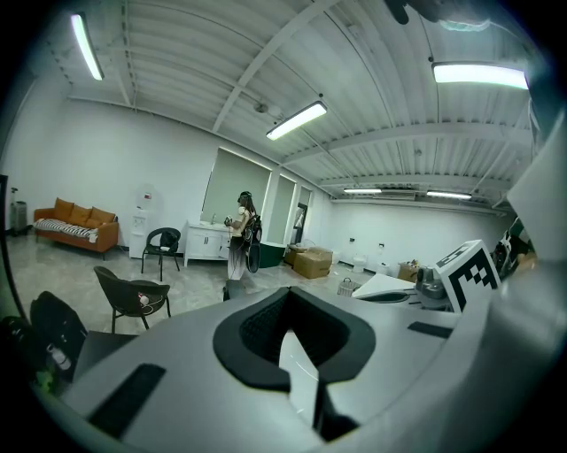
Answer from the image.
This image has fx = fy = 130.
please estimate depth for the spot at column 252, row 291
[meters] 1.85 metres
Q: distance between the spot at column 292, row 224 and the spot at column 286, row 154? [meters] 2.11 metres
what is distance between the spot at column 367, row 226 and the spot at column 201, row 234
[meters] 4.99 metres
